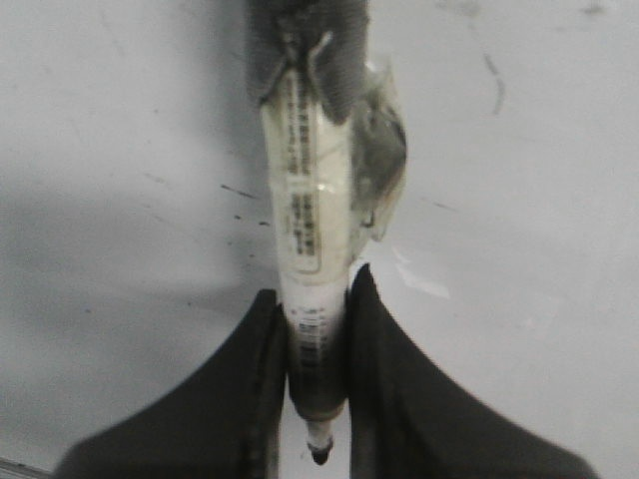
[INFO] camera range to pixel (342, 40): 3 inches
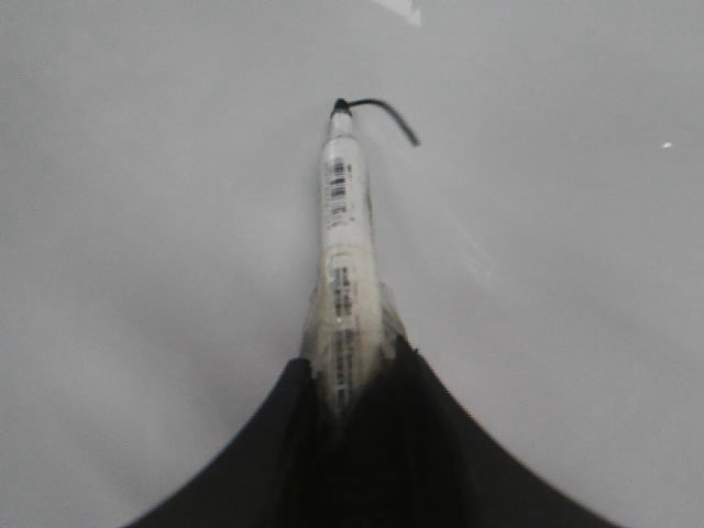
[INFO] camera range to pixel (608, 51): 6 inches
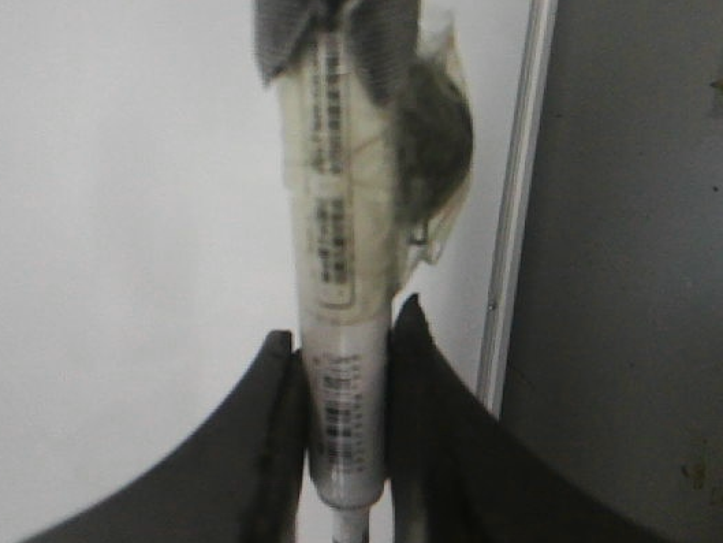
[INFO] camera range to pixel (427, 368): 4 inches
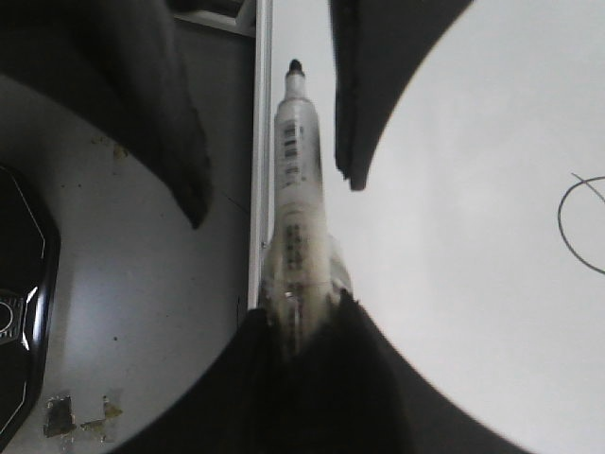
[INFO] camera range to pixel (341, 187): 14 inches
